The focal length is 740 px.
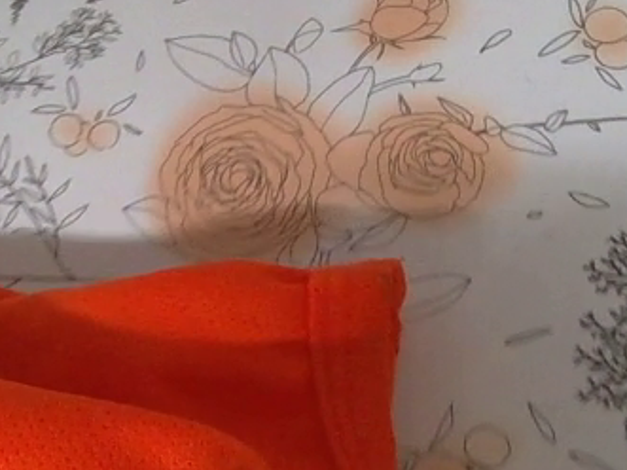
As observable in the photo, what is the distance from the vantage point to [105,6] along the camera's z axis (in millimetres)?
193

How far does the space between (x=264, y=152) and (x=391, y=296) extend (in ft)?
0.17

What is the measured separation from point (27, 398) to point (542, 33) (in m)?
0.14

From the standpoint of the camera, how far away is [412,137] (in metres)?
0.17

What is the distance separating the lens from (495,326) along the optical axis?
0.15 m

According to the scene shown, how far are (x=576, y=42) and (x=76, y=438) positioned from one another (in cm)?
13.6

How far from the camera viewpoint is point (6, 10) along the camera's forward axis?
197 millimetres

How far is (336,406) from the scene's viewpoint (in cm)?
13.1

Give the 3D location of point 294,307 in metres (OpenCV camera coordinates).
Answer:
(-0.004, 0.013, 0.133)

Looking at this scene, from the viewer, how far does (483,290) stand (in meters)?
0.15

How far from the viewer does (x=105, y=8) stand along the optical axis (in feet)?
0.63

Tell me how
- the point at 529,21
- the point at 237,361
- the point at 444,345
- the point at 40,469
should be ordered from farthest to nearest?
the point at 529,21 → the point at 444,345 → the point at 237,361 → the point at 40,469

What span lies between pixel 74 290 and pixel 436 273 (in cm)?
7.4

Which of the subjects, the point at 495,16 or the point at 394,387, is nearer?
the point at 394,387

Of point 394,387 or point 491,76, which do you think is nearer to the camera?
point 394,387

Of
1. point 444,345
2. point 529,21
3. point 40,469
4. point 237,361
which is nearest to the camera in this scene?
point 40,469

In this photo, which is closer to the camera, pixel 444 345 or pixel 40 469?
pixel 40 469

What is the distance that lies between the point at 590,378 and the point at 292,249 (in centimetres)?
6.5

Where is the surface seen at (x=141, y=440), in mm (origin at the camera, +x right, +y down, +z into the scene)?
(-25, 29, 104)

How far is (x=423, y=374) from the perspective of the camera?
0.15 m

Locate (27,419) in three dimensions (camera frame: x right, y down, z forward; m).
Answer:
(-0.042, 0.027, 0.105)

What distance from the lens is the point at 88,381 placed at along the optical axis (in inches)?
5.29
